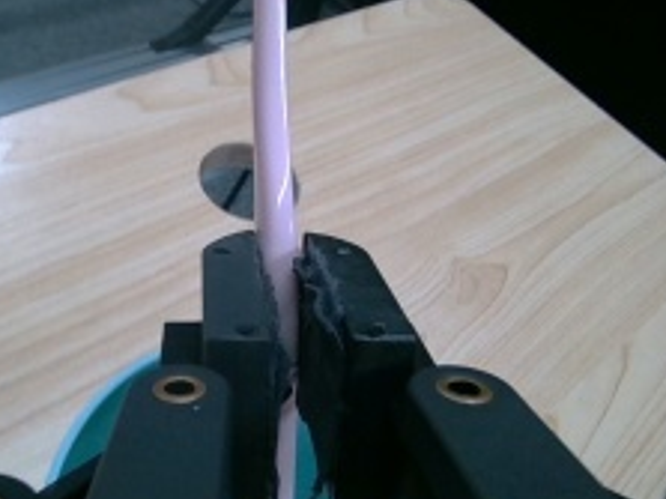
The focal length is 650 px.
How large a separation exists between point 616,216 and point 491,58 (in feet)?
0.441

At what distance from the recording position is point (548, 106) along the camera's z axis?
0.441 meters

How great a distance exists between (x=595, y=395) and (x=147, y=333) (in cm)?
20.0

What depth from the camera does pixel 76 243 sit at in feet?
0.842

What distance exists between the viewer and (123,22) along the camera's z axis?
1.368 m

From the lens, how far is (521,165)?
15.54 inches

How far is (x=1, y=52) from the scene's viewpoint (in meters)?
1.188

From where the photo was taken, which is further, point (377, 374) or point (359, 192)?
point (359, 192)

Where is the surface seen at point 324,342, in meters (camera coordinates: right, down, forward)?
(-0.001, 0.012, 0.085)

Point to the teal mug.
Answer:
(97, 440)

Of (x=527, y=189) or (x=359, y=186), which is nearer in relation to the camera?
(x=359, y=186)

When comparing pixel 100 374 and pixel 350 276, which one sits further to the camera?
pixel 100 374

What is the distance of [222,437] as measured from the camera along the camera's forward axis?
0.064m

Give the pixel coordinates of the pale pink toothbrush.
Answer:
(270, 103)

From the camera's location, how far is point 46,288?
0.240m

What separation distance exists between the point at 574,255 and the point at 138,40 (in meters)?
1.213

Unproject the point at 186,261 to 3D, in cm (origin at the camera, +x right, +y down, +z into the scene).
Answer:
(-6.3, 0.5, 27.1)

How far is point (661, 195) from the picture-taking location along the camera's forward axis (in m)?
0.422

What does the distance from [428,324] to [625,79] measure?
98.8cm
